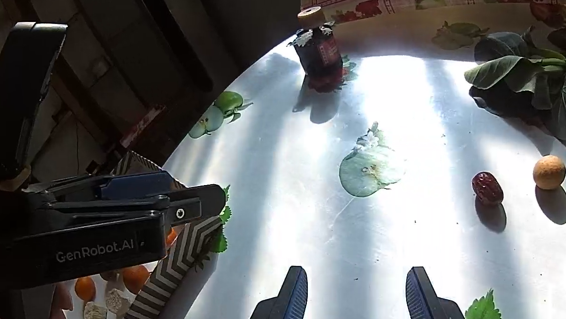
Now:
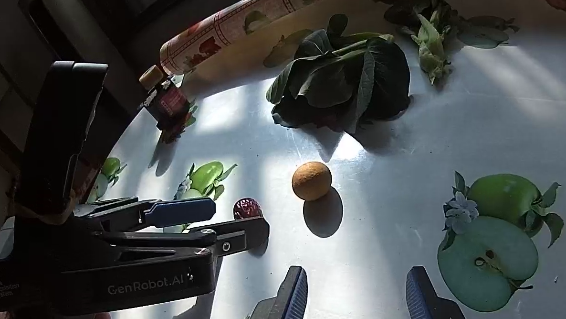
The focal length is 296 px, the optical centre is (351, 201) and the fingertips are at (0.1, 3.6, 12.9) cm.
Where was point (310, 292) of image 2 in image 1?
[552, 271]
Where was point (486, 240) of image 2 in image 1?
out of view
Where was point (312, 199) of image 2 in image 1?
[546, 189]
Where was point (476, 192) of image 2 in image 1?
out of view
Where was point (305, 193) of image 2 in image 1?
[544, 182]
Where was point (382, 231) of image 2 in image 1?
out of view
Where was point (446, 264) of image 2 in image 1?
out of view
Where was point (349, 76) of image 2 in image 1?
[549, 87]
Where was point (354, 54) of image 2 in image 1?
[553, 69]
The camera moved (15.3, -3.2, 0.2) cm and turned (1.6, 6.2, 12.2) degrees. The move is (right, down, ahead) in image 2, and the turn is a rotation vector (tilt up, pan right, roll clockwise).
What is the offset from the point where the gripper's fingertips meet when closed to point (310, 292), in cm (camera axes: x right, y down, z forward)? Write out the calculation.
Match in image 1: (552, 271)
Lens distortion: too large to triangulate
Depth: about 17.6 cm
Right of the camera: about -2.5 cm
Down from the camera: about 5.7 cm
From the fingertips = (right, down, depth) - fingertips = (-2.5, 5.7, 17.6) - (0.1, 3.6, 12.9) = (-2.6, 2.1, 4.7) cm
Is that point where the fingertips would close? no
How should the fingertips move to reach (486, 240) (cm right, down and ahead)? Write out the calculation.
Match in image 1: out of view, so can't triangulate
Depth: about 16.0 cm
Right of the camera: about 7.9 cm
Down from the camera: about 2.3 cm
From the fingertips = (right, down, depth) - fingertips = (7.9, 2.3, 16.0) - (0.1, 3.6, 12.9) = (7.8, -1.3, 3.1) cm
Is that point where the fingertips would close? no
